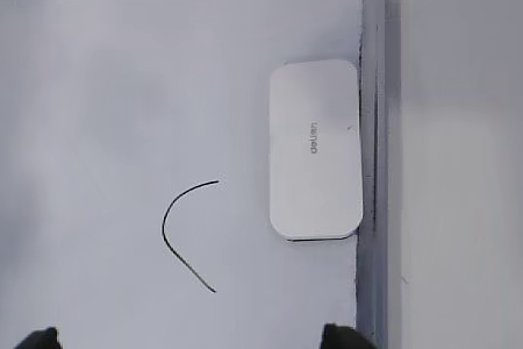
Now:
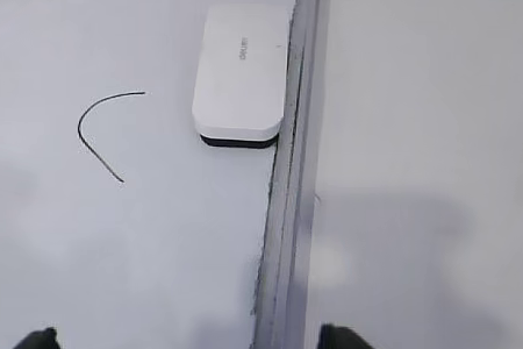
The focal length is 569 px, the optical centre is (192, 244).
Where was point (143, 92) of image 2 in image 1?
[217, 181]
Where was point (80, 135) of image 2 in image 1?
[165, 237]
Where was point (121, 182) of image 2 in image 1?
[211, 291]
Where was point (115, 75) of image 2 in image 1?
[187, 164]
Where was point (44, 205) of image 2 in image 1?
[149, 322]
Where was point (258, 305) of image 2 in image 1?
out of view
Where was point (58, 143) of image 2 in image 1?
[149, 253]
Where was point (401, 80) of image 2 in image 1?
[487, 128]
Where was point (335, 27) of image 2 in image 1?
[409, 64]
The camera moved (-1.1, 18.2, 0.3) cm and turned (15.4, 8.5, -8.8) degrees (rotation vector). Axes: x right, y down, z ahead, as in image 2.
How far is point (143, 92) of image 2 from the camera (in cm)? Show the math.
Same point in image 1: (217, 181)
Lens distortion: small
Without the rotation = (217, 181) rotated by (-15.4, -8.5, 8.8) degrees = (130, 333)
Shift in y = 333 - 92 = 241 px
Pixels from centre = 333 - 244 = 89 px
Depth = (focal length * move down - pixels from centre * move ahead) / shift = (569 * 18.2 - 89 * 0.3) / 241 = (10355.8 - 26.7) / 241 = 10329.1 / 241 = 42.9 cm
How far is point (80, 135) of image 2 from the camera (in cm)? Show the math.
Same point in image 1: (165, 237)
Lens distortion: small
Without the rotation = (165, 237) rotated by (-15.4, -8.5, 8.8) degrees = (66, 383)
Shift in y = 383 - 135 = 248 px
Pixels from centre = 383 - 244 = 139 px
Depth = (focal length * move down - pixels from centre * move ahead) / shift = (569 * 18.2 - 139 * 0.3) / 248 = (10355.8 - 41.7) / 248 = 10314.1 / 248 = 41.6 cm
